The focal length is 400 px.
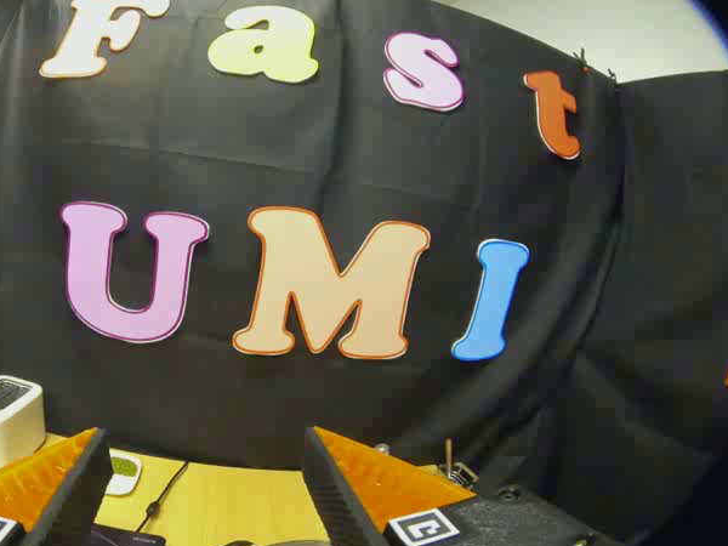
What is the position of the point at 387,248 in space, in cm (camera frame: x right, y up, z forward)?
(4.6, 5.2, 73.4)

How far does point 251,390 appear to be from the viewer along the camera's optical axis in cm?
66.4

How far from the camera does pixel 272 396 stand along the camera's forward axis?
26.73 inches

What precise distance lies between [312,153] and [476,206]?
368 mm

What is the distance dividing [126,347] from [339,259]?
42.5 centimetres

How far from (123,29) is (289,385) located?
2.894ft

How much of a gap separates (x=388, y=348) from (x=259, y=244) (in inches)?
13.24

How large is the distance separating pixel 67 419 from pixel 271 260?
21.25 inches

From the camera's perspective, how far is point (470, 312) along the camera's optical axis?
2.697 feet

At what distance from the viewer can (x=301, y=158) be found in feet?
2.208

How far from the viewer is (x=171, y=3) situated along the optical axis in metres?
0.568

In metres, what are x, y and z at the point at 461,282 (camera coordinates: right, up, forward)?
(0.210, -0.022, 0.806)

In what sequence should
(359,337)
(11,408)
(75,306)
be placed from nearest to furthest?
(11,408) → (75,306) → (359,337)

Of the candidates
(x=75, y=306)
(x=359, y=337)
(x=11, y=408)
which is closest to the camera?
(x=11, y=408)

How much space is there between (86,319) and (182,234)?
25.1cm

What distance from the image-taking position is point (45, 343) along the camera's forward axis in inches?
20.58

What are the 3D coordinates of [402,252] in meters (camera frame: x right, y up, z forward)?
(0.075, 0.042, 0.746)

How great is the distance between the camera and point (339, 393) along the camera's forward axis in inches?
28.74

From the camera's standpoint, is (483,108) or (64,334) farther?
(483,108)

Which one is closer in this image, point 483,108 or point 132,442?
point 132,442

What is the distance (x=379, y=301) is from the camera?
0.732m

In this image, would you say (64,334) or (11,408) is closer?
(11,408)

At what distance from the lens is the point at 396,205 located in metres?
0.741
